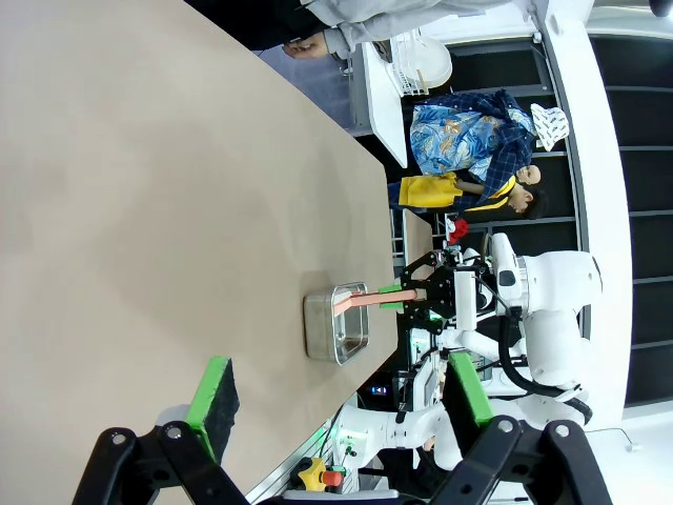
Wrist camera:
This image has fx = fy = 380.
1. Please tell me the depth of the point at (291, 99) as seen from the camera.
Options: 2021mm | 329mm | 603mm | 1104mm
603mm
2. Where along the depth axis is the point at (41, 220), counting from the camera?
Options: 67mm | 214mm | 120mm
214mm
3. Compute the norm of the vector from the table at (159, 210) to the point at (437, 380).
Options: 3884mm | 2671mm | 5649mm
2671mm
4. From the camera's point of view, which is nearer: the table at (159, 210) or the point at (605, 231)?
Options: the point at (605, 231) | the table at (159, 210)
the table at (159, 210)
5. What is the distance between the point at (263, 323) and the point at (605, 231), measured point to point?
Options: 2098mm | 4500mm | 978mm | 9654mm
4500mm
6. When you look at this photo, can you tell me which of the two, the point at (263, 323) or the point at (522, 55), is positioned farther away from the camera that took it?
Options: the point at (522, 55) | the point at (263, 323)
the point at (522, 55)
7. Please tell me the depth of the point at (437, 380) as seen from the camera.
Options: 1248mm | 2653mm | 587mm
2653mm
